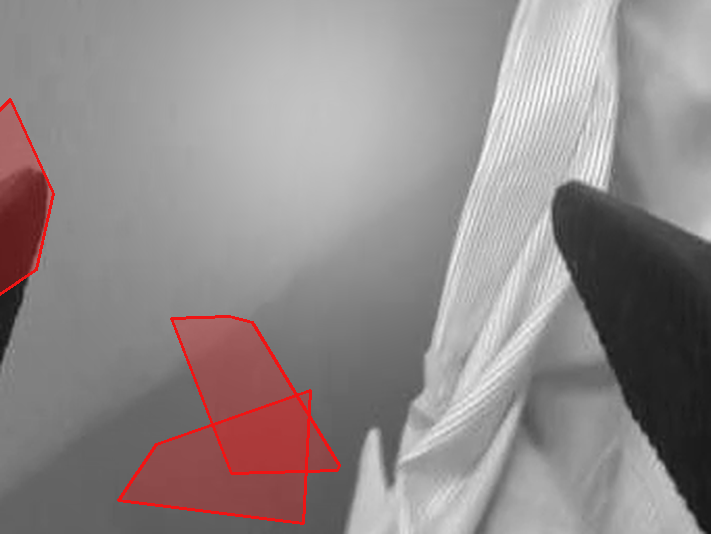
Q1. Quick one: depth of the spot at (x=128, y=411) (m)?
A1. approximately 0.547 m

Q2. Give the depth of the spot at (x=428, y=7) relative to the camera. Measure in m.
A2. approximately 0.709 m

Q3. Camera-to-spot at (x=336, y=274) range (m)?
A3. approximately 0.651 m

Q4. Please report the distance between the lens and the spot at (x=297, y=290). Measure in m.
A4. approximately 0.634 m

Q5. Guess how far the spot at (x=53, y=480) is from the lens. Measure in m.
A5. approximately 0.505 m

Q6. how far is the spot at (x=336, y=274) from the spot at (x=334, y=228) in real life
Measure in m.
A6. approximately 0.066 m

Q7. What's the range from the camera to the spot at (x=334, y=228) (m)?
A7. approximately 0.707 m

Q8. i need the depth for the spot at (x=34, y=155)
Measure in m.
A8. approximately 0.507 m

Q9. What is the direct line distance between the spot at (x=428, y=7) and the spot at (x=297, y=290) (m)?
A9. approximately 0.262 m

